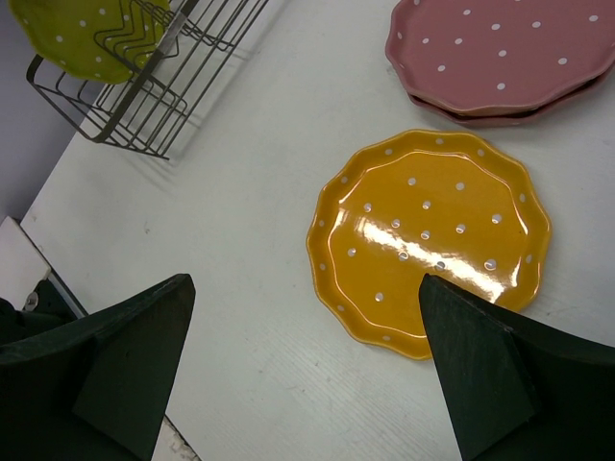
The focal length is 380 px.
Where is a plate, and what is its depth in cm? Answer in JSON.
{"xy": [424, 202], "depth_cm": 33.0}
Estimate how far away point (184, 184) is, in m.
0.483
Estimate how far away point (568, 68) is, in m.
0.292
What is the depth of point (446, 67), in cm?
33.8
